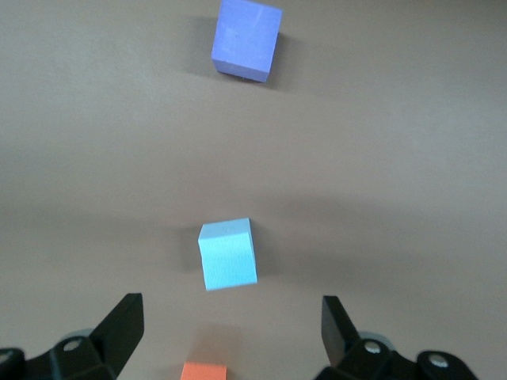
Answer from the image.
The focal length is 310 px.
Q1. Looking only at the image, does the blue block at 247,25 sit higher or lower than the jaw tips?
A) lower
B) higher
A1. B

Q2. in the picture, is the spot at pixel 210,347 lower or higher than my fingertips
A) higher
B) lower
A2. B

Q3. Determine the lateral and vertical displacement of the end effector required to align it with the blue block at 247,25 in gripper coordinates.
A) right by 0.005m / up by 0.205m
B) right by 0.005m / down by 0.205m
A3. A

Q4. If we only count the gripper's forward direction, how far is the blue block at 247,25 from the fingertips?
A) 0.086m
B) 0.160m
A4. B

